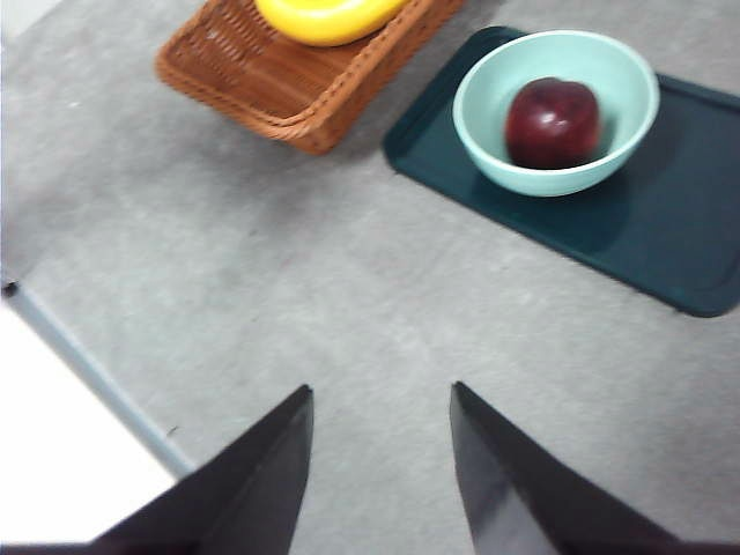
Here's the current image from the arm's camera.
how far is the dark tray seen at (x=648, y=243) from the green bowl seen at (x=488, y=106) in real life
Answer in a sentence.
Answer: Measured in 3D, the distance from the green bowl seen at (x=488, y=106) to the dark tray seen at (x=648, y=243) is 141 millimeters.
Could you figure out which of the dark tray seen at (x=648, y=243) and point (x=251, y=434) is farther away? Answer in a sentence.
Answer: Between the dark tray seen at (x=648, y=243) and point (x=251, y=434), the object deeper in the scene is the dark tray seen at (x=648, y=243).
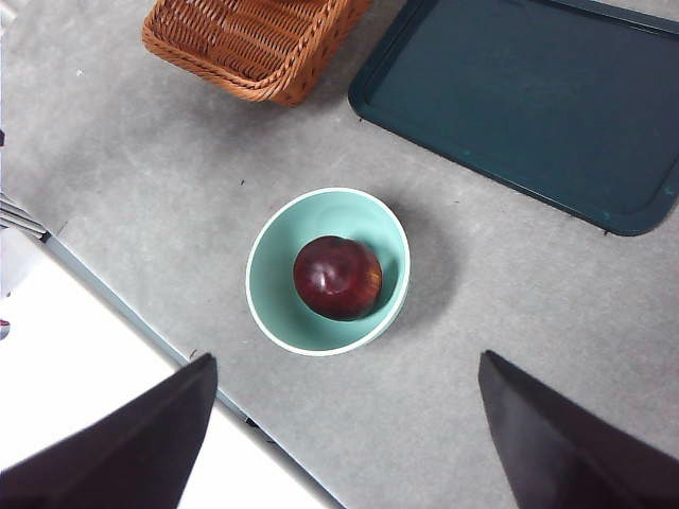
how far is the brown wicker basket seen at (x=249, y=44) from the bowl seen at (x=278, y=308) in real life
Answer in a sentence.
Answer: Measured in 3D, the distance from the bowl seen at (x=278, y=308) to the brown wicker basket seen at (x=249, y=44) is 286 millimeters.
Could you figure out which of the brown wicker basket seen at (x=249, y=44) and the bowl seen at (x=278, y=308) is farther away? Answer in a sentence.
Answer: Between the brown wicker basket seen at (x=249, y=44) and the bowl seen at (x=278, y=308), the object deeper in the scene is the brown wicker basket.
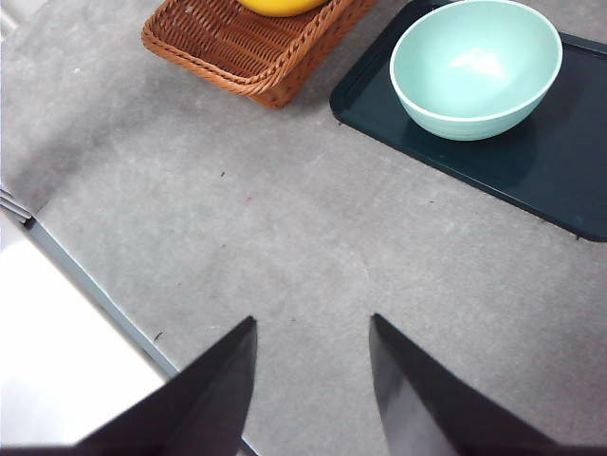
how far is the grey counter seen at (x=313, y=237) from point (x=547, y=318) in real life
Answer in a sentence.
Answer: Measured in 3D, the distance from point (x=547, y=318) to the grey counter seen at (x=313, y=237) is 177 millimeters.
Could you figure out which of the grey counter seen at (x=313, y=237) and point (x=547, y=318) is farther away? Answer in a sentence.
Answer: Between the grey counter seen at (x=313, y=237) and point (x=547, y=318), the object deeper in the scene is the grey counter seen at (x=313, y=237).
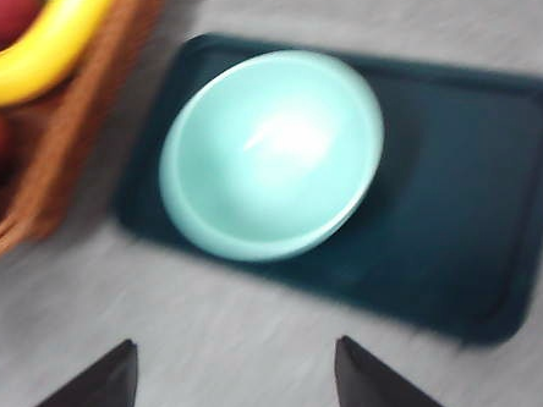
how far is point (x=154, y=164) from point (x=5, y=375) in real life
Answer in a sentence.
Answer: Measured in 3D, the distance from point (x=5, y=375) to point (x=154, y=164) is 177 millimeters.
Could you figure out which of point (x=154, y=164) and point (x=215, y=379) is farther away? Answer in a sentence.
Answer: Between point (x=154, y=164) and point (x=215, y=379), the object deeper in the scene is point (x=154, y=164).
